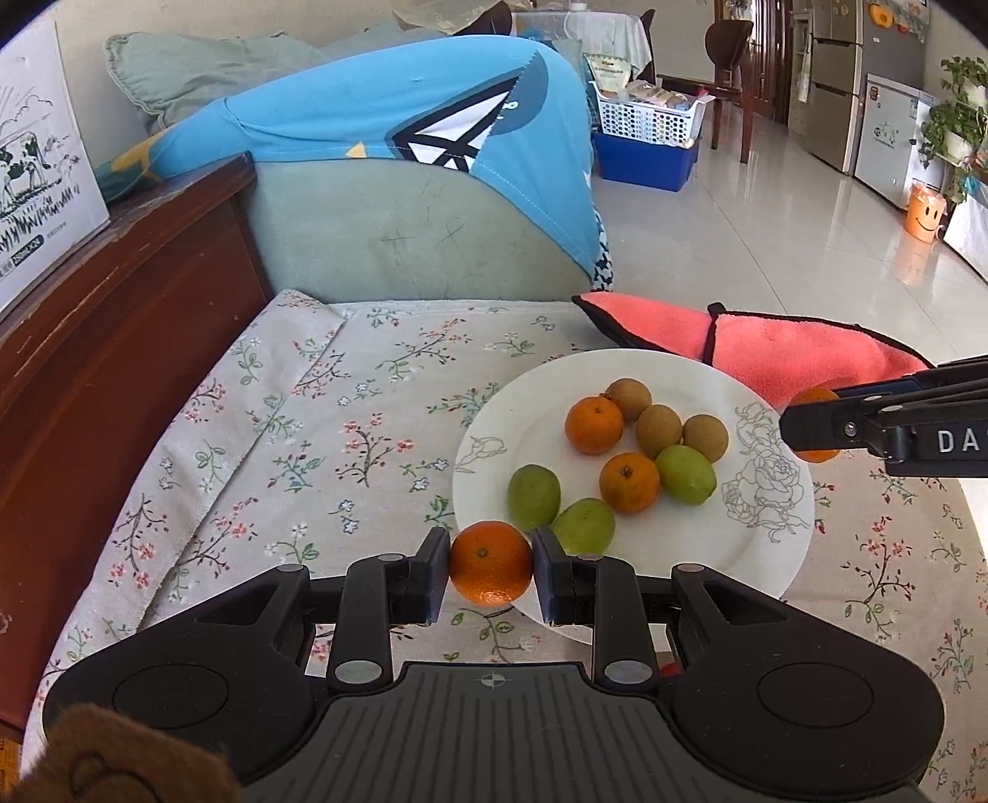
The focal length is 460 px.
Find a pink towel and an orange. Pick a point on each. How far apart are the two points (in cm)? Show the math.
Pink towel: pixel (780, 355), depth ≈ 27.4 cm
Orange: pixel (488, 556), depth ≈ 14.2 cm
Difference in the image plane ≈ 22.0 cm
Depth difference = 27.4 − 14.2 = 13.2 cm
Distance = √(difference in the image plane² + depth difference²) = √(22.0² + 13.2²) = 25.7 cm
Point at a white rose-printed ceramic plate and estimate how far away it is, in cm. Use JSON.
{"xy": [753, 530], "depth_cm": 21.2}
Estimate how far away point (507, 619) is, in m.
0.204
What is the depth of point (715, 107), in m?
1.900
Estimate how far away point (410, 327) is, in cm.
38.9
